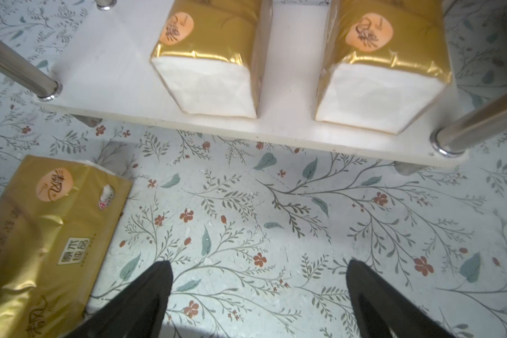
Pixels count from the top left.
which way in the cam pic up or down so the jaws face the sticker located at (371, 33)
Up.
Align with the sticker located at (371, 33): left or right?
Right.
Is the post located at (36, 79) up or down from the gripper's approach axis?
Up.
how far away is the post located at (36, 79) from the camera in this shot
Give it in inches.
~8.8 in.
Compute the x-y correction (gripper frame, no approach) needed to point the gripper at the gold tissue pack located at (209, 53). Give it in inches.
1.5 in to the left, 3.7 in up.
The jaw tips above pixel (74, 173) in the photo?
No.
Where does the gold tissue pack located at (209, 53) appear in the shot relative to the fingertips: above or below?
Above.
